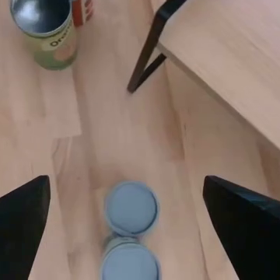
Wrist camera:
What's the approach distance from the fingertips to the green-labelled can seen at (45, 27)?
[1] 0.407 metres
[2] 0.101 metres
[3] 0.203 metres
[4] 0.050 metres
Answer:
[3]
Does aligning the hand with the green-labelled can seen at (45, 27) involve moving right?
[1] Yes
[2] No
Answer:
[2]
